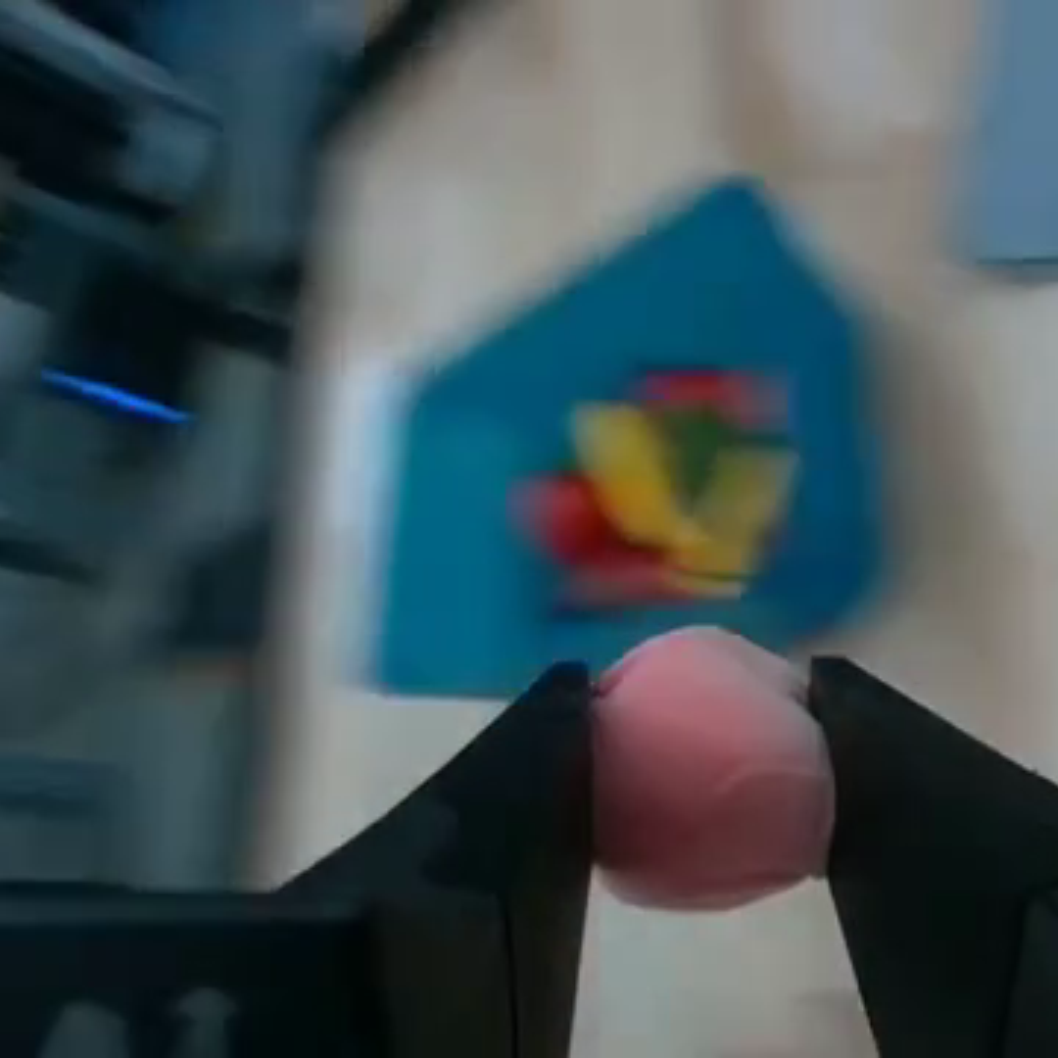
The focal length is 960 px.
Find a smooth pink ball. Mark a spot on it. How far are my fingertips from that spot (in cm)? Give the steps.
Where the fingertips would meet: at (697, 705), depth ~ 11.0 cm
Smooth pink ball: at (712, 780), depth ~ 9.1 cm
Forward = object depth - fingertip depth = 9.1 - 11.0 = -1.9 cm
Right of the fingertips ~ 0.0 cm
Down from the fingertips ~ 0.4 cm
Total distance = sqrt(forward**2 + right**2 + down**2) = sqrt((-1.9)**2 + 0.0**2 + 0.4**2) = 1.9 cm
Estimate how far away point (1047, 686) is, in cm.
23.2
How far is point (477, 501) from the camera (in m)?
0.393
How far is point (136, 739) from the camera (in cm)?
272.6
